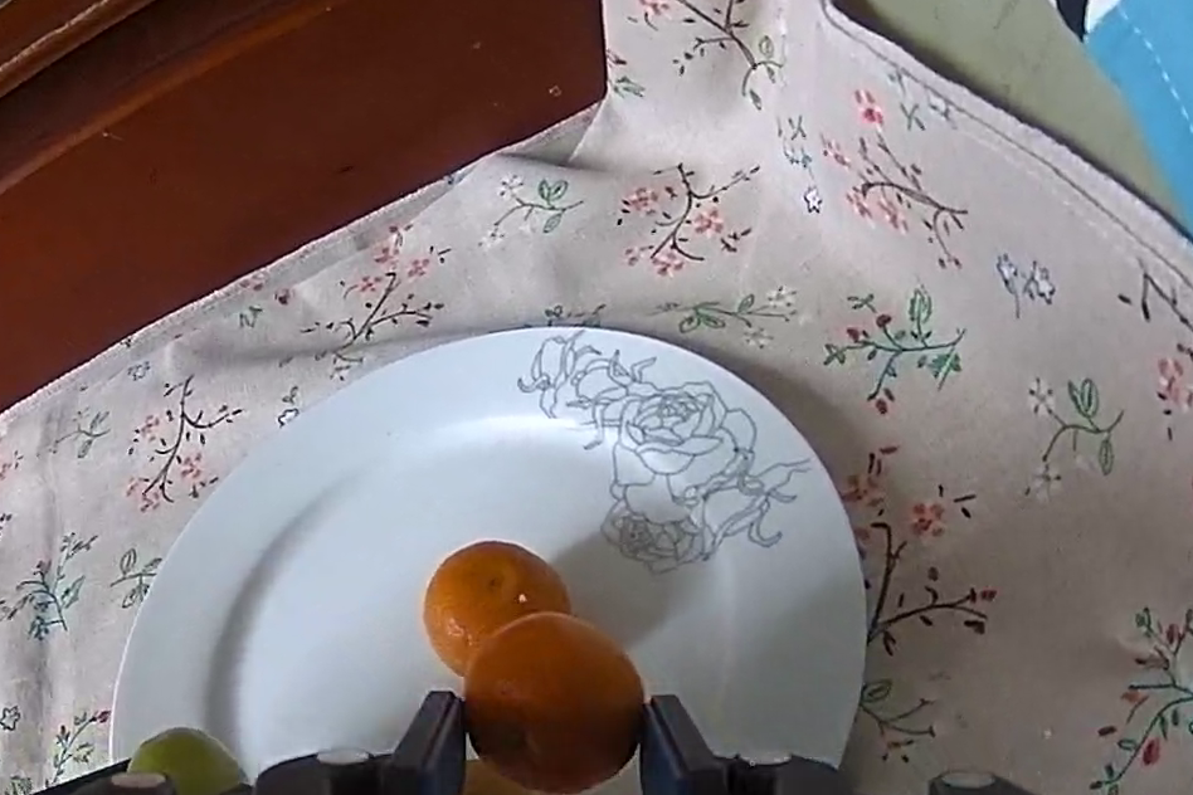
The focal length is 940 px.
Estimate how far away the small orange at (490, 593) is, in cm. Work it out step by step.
Real span ~ 3.3 cm
Endpoints: (427, 632), (544, 561)
Apparent span = sqrt((544 - 427)**2 + (632 - 561)**2) = 137 px
Depth = focal length * real span / apparent span = 940 * 3.3 / 137 = 22.6 cm
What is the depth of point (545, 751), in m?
0.134
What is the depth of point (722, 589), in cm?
22.2
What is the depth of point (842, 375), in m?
0.252
